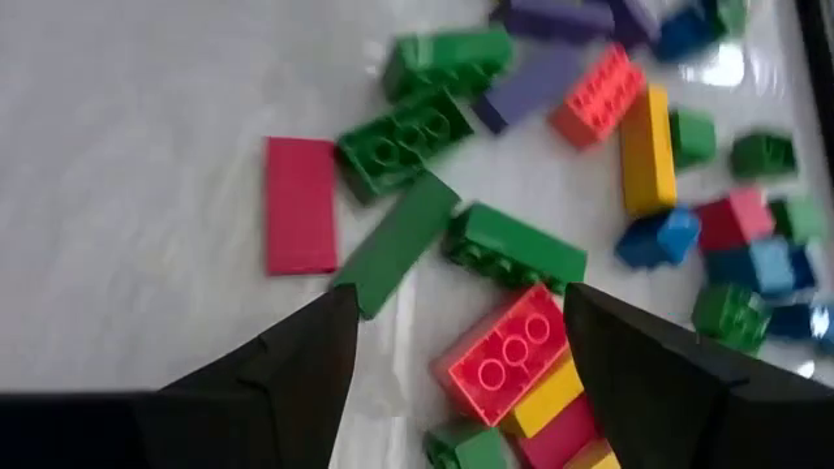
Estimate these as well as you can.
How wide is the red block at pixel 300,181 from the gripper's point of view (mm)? 29
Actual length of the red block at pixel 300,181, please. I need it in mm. 60
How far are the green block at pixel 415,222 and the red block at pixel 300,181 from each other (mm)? 56
